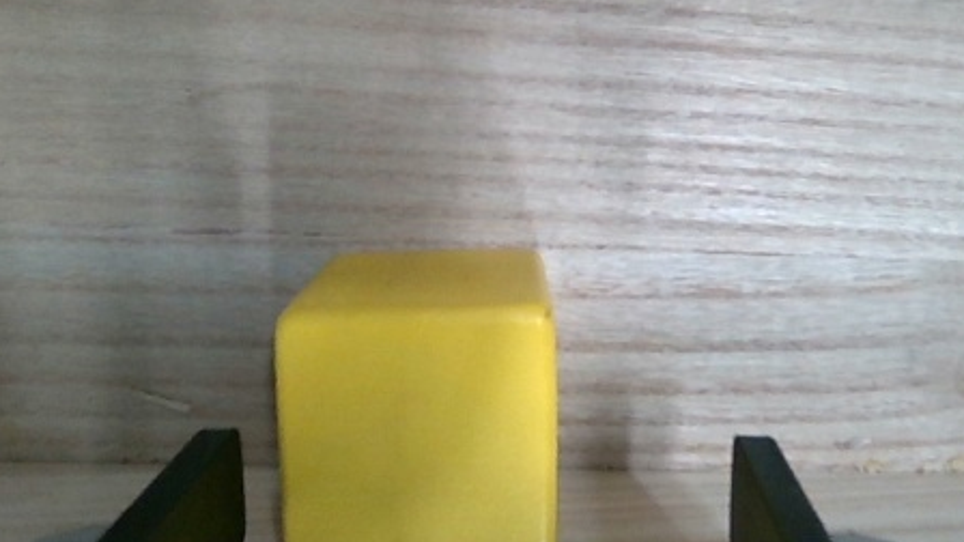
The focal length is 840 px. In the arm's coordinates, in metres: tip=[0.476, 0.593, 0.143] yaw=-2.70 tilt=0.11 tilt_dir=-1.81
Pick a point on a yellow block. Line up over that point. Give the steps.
Yellow block: at (420, 409)
Where the gripper would land: (495, 456)
Error right in the image ≈ -0.012 m
Error up in the image ≈ 0.016 m
Image right, in the arm's axes = (cos(yaw), sin(yaw)) = (cos(-2.70), sin(-2.70)) = (-0.904, -0.427)
Image up, in the arm's axes = (-sin(yaw), cos(yaw)) = (0.427, -0.904)
Move = error right * image right + error up * image up = -0.012 * (-0.904, -0.427) + 0.016 * (0.427, -0.904) = (0.018, -0.009) m
New position = tip + move = (0.476, 0.593) + (0.018, -0.009) = (0.494, 0.584) m
Length of the move = sqrt(0.018^2 + (-0.009)^2) = 0.02012 m
Lined up already (within 0.02 m)? 0.02012 >= 0.02, so no
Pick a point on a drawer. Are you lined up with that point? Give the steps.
Drawer: at (717, 65)
Where the gripper would land: (495, 456)
Error right in the image ≈ 0.053 m
Error up in the image ≈ 0.079 m
Image right, in the arm's axes = (cos(yaw), sin(yaw)) = (cos(-2.70), sin(-2.70)) = (-0.904, -0.427)
Image up, in the arm's axes = (-sin(yaw), cos(yaw)) = (0.427, -0.904)
Move = error right * image right + error up * image up = 0.053 * (-0.904, -0.427) + 0.079 * (0.427, -0.904) = (-0.014, -0.094) m
New position = tip + move = (0.476, 0.593) + (-0.014, -0.094) = (0.462, 0.499) m
Length of the move = sqrt((-0.014)^2 + (-0.094)^2) = 0.095 m
Lined up (within 0.02 m)? 0.095 >= 0.02, so no
